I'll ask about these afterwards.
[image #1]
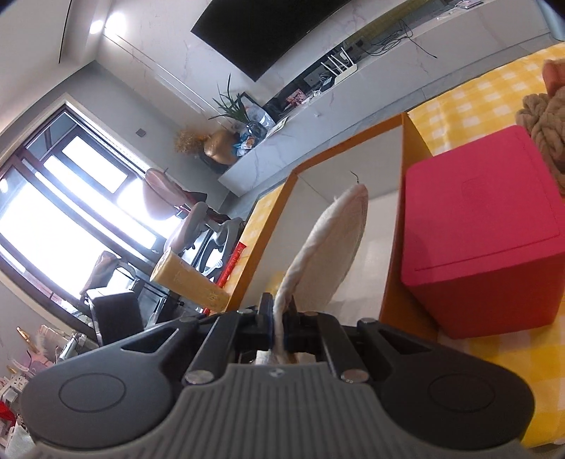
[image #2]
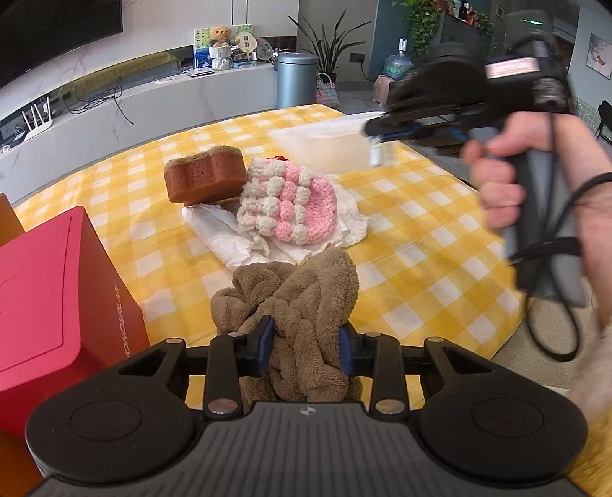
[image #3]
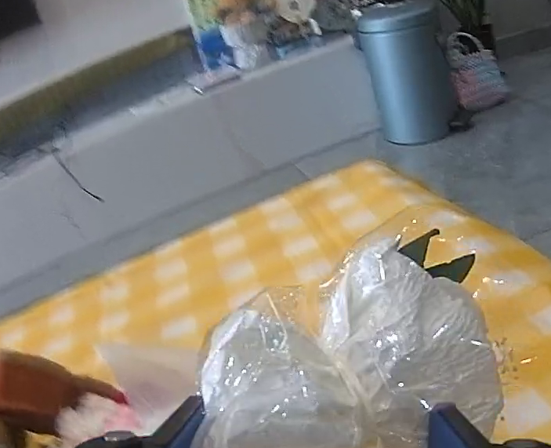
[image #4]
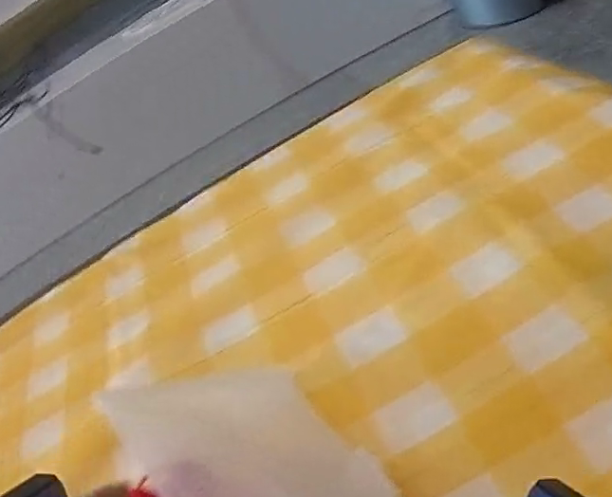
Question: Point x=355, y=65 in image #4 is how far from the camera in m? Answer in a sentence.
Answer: From the lens, point x=355, y=65 in image #4 is about 1.64m away.

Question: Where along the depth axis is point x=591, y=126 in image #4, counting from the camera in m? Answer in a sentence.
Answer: The depth of point x=591, y=126 in image #4 is 0.37m.

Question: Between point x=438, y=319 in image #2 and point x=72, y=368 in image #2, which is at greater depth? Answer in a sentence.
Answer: Of point x=438, y=319 in image #2 and point x=72, y=368 in image #2, the camera is farther from point x=438, y=319 in image #2.

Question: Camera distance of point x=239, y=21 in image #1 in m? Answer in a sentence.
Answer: The camera's distance to point x=239, y=21 in image #1 comes out to 1.35m.

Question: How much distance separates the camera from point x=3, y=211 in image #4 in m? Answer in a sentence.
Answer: Seen from the camera, point x=3, y=211 in image #4 lies at a depth of 1.56m.

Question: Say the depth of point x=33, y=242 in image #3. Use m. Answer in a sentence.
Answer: Point x=33, y=242 in image #3 is at a depth of 1.68m.

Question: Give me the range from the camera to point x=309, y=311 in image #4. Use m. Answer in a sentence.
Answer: The scene depth at point x=309, y=311 in image #4 is 0.36m.

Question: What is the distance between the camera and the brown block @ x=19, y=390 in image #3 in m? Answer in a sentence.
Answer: The z-distance from the camera to the brown block @ x=19, y=390 in image #3 is 0.30m.

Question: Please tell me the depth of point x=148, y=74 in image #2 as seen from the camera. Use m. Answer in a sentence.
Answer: The depth of point x=148, y=74 in image #2 is 1.27m.

